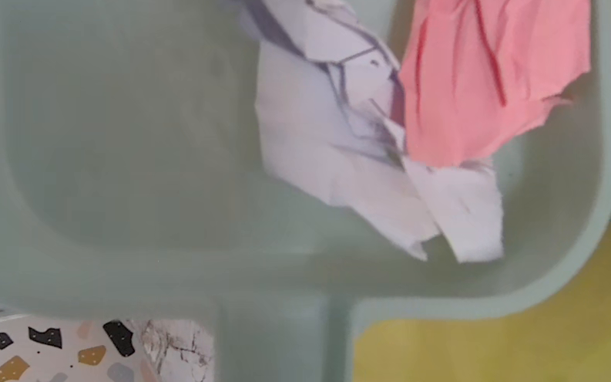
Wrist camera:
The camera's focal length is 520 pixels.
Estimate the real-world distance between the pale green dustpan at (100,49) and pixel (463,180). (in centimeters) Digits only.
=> 7.6
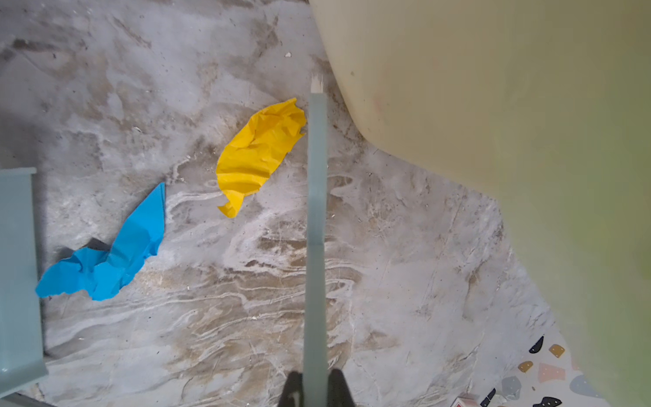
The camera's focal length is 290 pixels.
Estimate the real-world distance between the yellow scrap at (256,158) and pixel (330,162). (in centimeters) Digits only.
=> 6.0
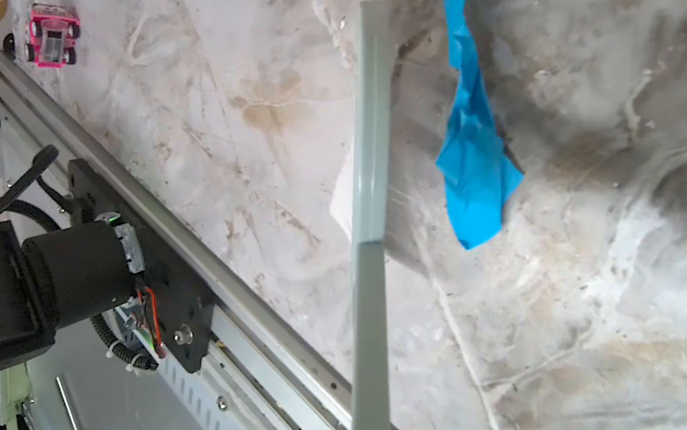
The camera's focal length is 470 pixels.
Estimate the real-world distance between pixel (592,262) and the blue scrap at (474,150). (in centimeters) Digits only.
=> 5.2
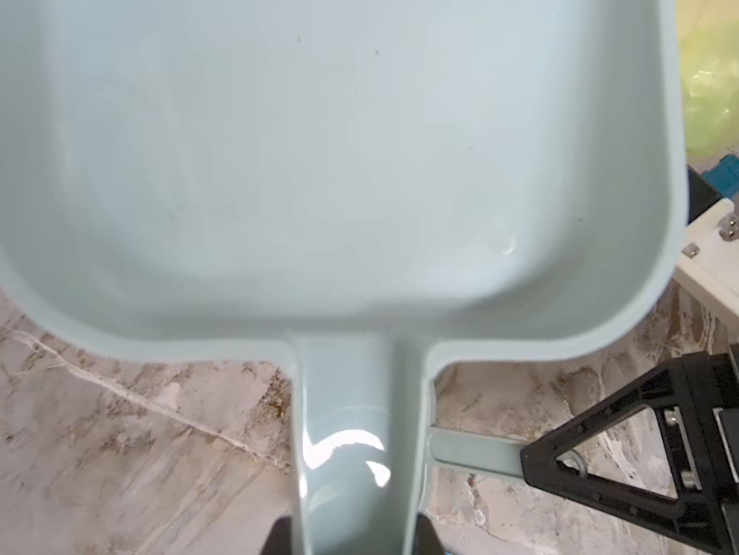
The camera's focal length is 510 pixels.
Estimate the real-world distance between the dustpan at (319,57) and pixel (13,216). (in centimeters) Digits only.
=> 6.3
